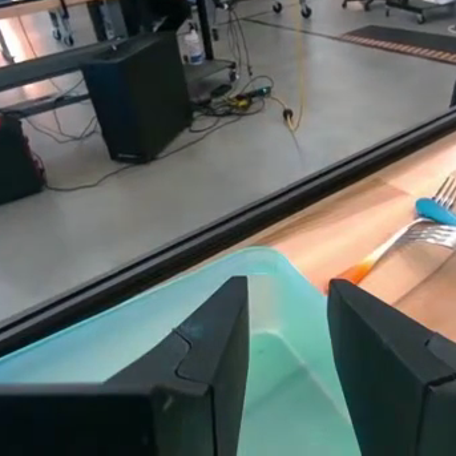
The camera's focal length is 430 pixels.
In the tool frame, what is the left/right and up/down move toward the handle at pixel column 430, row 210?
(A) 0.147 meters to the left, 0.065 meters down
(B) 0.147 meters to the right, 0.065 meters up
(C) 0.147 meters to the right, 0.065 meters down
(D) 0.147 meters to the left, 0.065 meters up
C
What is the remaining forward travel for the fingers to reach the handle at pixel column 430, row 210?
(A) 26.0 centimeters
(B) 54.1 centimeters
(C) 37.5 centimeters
A
